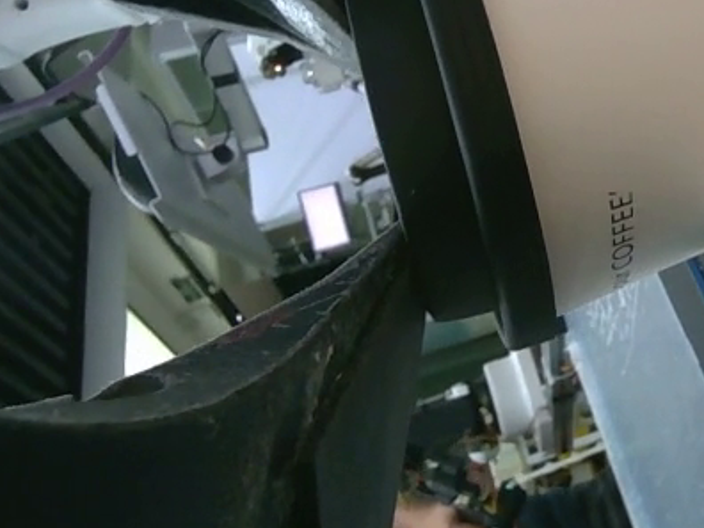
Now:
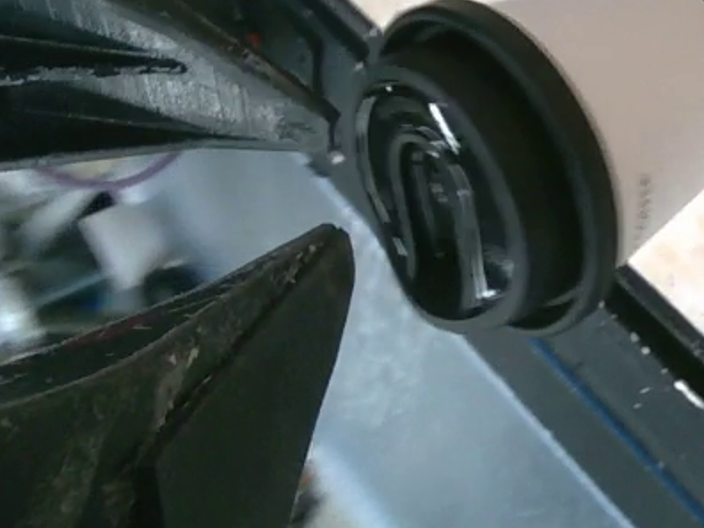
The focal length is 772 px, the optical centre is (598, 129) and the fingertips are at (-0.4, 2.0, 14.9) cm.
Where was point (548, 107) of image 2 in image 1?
[441, 57]
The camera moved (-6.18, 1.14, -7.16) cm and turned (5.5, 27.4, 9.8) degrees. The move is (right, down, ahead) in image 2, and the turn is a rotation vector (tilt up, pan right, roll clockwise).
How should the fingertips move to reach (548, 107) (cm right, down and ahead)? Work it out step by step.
Same point in image 1: (441, 57)
Lens distortion: small
Without the rotation = (441, 57) rotated by (-5.5, -27.4, -9.8) degrees = (-28, 196)
Disparity in x = -28 - 548 = -576 px
Pixels from centre = -28 - 598 = -626 px
Depth = (focal length × move right - pixels from centre × move ahead) / disparity = (772 × (-6.18) - (-626) × (-7.16)) / (-576) = (-4770.96 - 4482.16) / (-576) = -9253.12 / (-576) = 16.1 cm
Right of the camera = (x - centre x) × depth / focal length = (548 - 598) × 16.1 / 772 = -1.0 cm
Down from the camera = (y - centre y) × depth / focal length = (107 - 129) × 16.1 / 772 = -0.5 cm
Offset = (right, down, depth) - fingertips = (-1.0, -0.5, 16.1) - (-0.4, 2.0, 14.9) = (-0.6, -2.5, 1.2) cm
Between the fingers? no
